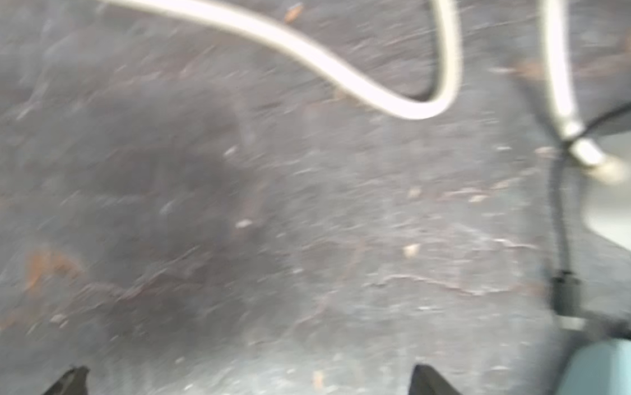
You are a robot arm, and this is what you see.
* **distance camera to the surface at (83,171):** 12.6 centimeters
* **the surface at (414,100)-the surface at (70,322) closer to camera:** the surface at (70,322)
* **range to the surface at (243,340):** 14.5 centimeters
